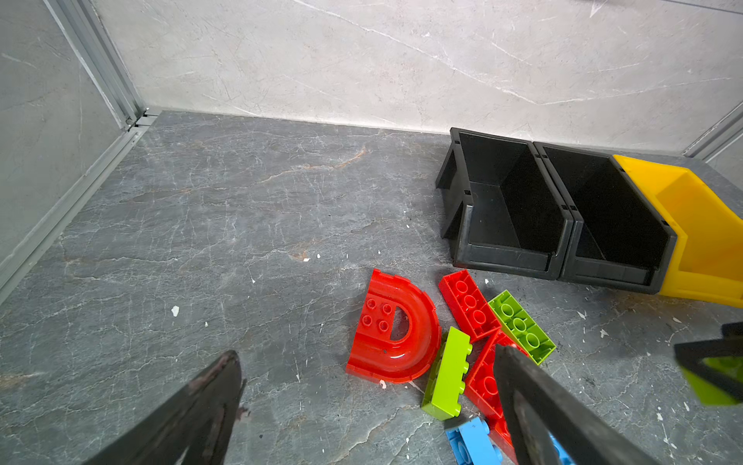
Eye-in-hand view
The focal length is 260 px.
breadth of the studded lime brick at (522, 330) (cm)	3.1
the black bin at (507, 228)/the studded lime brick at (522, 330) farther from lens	black bin
